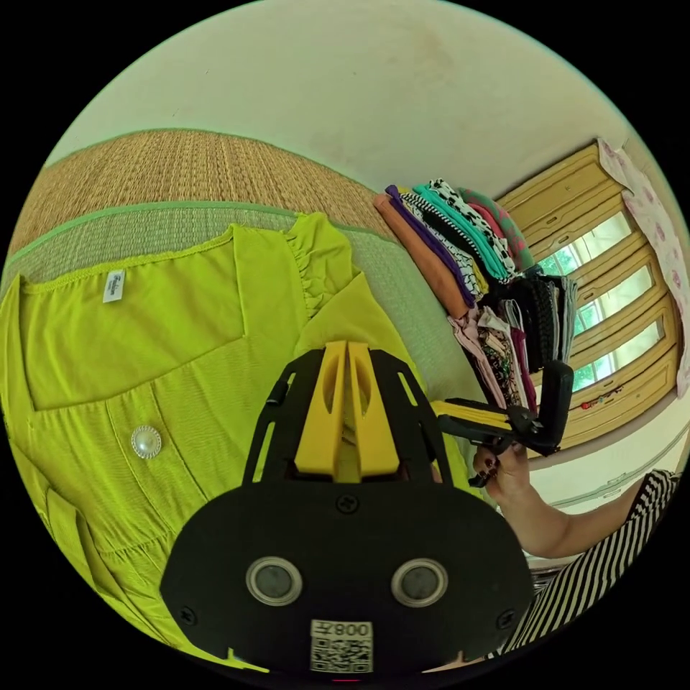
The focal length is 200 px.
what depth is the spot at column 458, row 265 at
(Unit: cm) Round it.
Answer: About 89 centimetres.
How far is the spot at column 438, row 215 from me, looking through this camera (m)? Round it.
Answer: Close to 0.87 metres.
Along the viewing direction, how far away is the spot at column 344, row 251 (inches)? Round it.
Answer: Its depth is about 19 inches.
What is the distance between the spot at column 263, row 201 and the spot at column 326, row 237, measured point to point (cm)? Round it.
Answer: Somewhere around 22 centimetres.
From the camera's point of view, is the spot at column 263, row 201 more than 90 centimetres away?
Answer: no
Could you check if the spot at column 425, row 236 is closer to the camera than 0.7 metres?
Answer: no
